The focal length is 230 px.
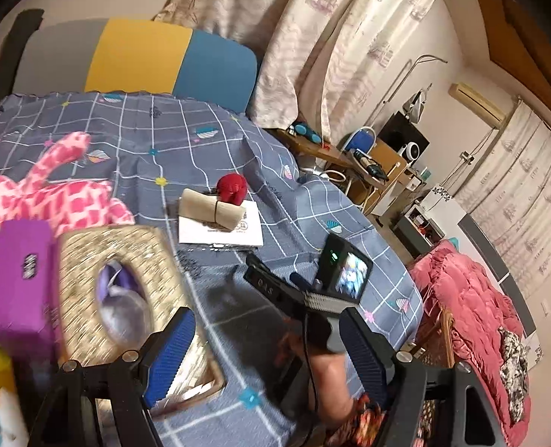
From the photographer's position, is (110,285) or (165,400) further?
(110,285)

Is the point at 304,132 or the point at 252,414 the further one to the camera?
the point at 304,132

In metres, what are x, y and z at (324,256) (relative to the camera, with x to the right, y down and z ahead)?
(0.053, 0.036, 0.245)

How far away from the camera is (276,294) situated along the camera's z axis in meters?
0.240

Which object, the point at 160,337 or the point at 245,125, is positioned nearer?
the point at 160,337

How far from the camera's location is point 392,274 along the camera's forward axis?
2.039 ft

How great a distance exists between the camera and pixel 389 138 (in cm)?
220.5

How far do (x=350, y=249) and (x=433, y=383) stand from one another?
0.192 meters

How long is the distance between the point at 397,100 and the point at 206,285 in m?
2.368

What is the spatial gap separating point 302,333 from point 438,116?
313.8 cm

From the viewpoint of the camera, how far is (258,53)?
91.6cm

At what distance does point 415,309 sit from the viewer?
0.543 m

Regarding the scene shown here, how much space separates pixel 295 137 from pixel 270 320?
1.000 meters

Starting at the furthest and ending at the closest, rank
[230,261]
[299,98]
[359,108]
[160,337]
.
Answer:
[359,108], [299,98], [230,261], [160,337]

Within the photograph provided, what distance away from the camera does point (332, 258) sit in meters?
0.237

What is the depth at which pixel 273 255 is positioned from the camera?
42.8cm

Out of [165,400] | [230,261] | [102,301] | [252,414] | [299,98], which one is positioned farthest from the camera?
[299,98]

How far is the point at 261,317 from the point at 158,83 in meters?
0.925

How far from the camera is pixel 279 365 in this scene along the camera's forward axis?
249mm

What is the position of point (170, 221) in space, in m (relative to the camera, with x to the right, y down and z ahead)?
(-0.176, -0.006, 0.359)

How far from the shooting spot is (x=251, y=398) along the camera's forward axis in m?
0.207

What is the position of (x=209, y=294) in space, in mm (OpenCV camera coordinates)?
(-89, 94, 290)

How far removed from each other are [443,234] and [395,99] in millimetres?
1646
